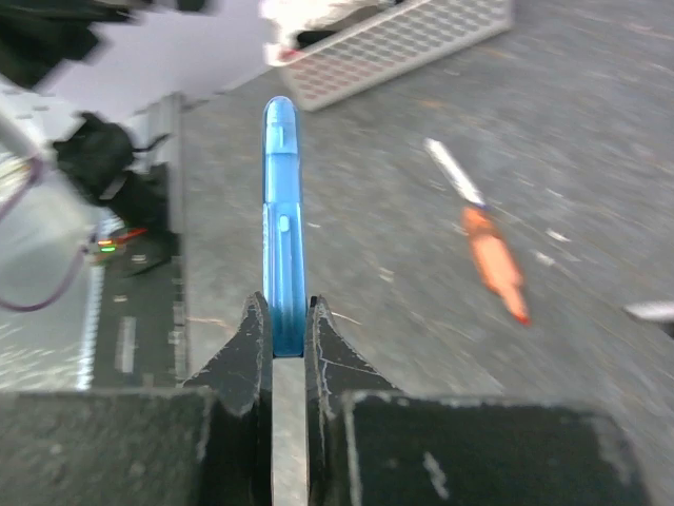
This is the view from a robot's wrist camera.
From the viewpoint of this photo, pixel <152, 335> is 46.8 centimetres away.
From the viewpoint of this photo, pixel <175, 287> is 50.0 centimetres away.
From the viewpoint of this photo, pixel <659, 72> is 45.2 centimetres away.
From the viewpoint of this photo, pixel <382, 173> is 49.7 centimetres away.
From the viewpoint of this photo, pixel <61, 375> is 47.8 centimetres away.
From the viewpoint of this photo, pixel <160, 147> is 69.4 centimetres away.
